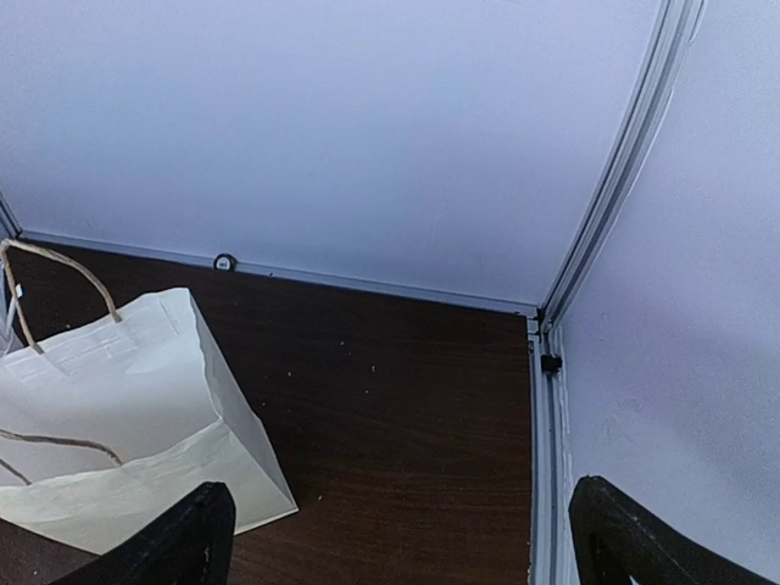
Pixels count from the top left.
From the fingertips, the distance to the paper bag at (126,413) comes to 37.5 cm.
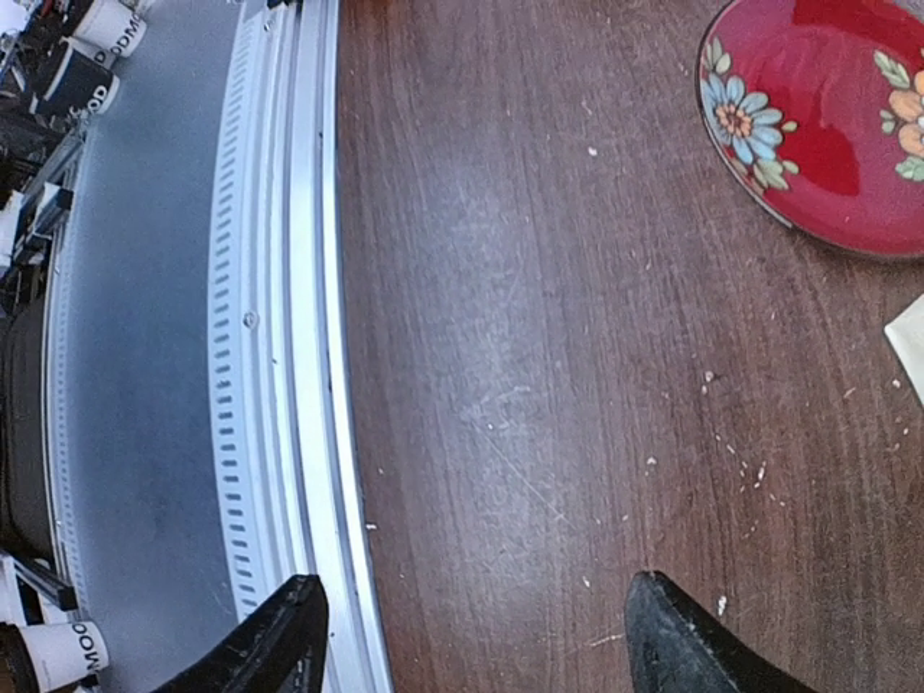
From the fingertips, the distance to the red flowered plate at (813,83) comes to 25.8 cm.
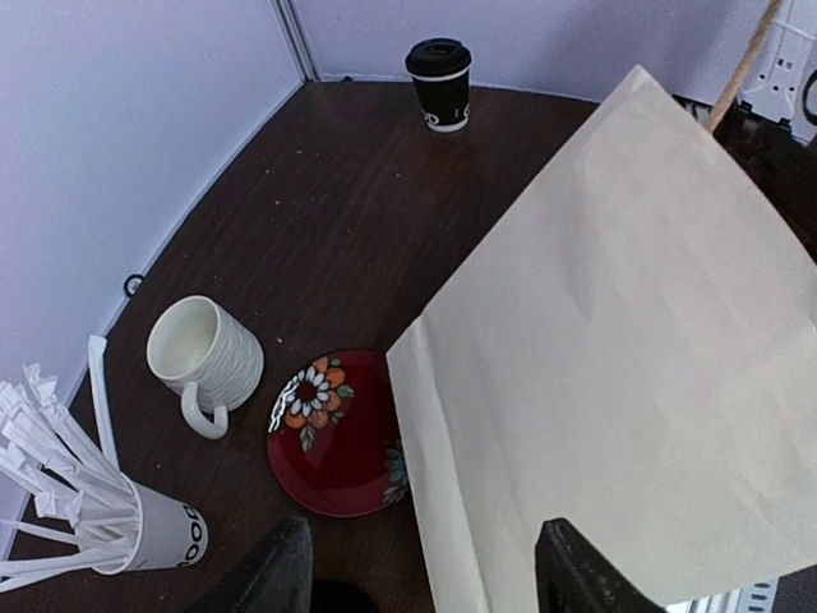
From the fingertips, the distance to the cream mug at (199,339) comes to 39.4 cm.
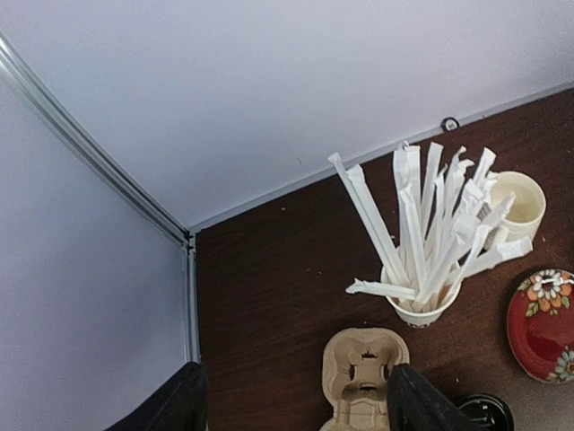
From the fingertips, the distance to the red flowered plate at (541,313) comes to 39.7 cm.
